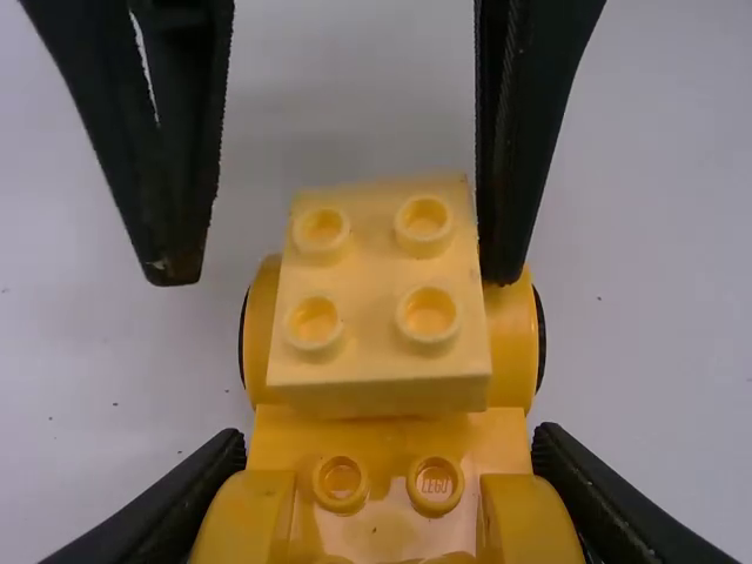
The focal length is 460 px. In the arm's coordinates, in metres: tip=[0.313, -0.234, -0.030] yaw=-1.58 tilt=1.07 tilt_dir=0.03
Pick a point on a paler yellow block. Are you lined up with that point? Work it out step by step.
Paler yellow block: at (382, 300)
Spot straight below the gripper: (388, 452)
Gap right in the image ≈ 0.002 m
Gap up in the image ≈ 0.012 m
Image right, in the arm's axes = (cos(yaw), sin(yaw)) = (cos(-1.58), sin(-1.58)) = (-0.009, -1.000)
Image up, in the arm's axes = (-sin(yaw), cos(yaw)) = (1.000, -0.009)
Move = gap right × image right + gap up × image up = 0.002 × (-0.009, -1.000) + 0.012 × (1.000, -0.009) = (0.012, -0.002) m
Target = tip + move = (0.313, -0.234) + (0.012, -0.002) = (0.325, -0.236) m
Length of the move = √(0.012² + (-0.002)²) = 0.012 m
Lined up (within 0.02 m)? 0.012 < 0.02, so yes
